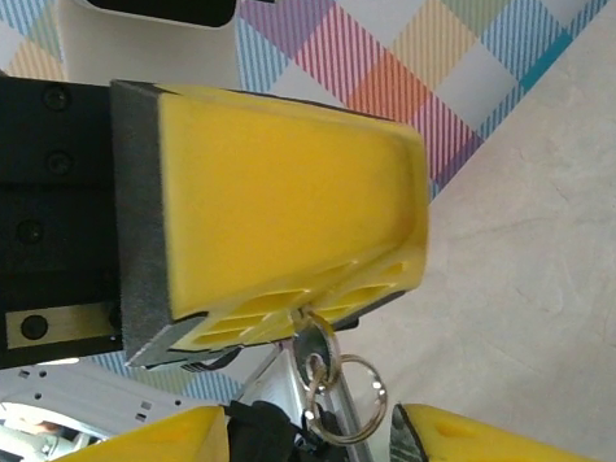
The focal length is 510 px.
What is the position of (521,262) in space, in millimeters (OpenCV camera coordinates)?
(202, 30, 482)

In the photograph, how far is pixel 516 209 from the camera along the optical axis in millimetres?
532

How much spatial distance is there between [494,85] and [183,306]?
0.708 m

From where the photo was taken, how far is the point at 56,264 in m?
0.117

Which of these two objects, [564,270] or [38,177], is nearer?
[38,177]

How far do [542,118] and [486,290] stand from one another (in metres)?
0.224

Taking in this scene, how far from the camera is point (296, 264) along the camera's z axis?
70mm

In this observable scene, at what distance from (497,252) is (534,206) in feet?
0.191

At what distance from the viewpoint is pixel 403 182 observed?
0.069 metres

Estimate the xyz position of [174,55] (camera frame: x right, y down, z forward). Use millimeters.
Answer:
(-36, -47, 138)

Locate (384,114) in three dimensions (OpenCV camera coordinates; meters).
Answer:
(0.102, -0.155, 0.683)

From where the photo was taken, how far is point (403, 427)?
82 mm

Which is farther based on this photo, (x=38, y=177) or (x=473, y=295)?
(x=473, y=295)

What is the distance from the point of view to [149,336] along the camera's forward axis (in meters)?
0.085

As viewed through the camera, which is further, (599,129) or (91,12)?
(599,129)

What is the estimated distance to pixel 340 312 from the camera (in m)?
0.102

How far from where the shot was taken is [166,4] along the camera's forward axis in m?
0.131

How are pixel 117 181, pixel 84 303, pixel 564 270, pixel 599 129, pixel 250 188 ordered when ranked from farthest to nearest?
pixel 599 129, pixel 564 270, pixel 84 303, pixel 117 181, pixel 250 188

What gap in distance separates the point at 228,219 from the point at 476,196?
572 millimetres

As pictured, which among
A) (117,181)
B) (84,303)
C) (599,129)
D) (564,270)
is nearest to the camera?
(117,181)

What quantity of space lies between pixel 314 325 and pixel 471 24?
0.668 m

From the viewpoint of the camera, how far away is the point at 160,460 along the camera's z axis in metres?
0.070

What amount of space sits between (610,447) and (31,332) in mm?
352
